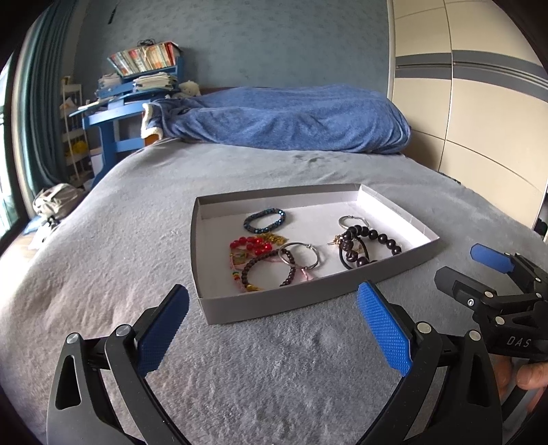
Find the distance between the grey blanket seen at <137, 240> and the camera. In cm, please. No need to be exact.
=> 25 cm
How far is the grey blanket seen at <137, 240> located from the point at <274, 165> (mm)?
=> 418 mm
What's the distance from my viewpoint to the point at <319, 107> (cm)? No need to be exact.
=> 97 cm
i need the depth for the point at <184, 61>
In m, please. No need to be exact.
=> 1.21 m
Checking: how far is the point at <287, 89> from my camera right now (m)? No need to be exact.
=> 1.08 m
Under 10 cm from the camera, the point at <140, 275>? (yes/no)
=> no
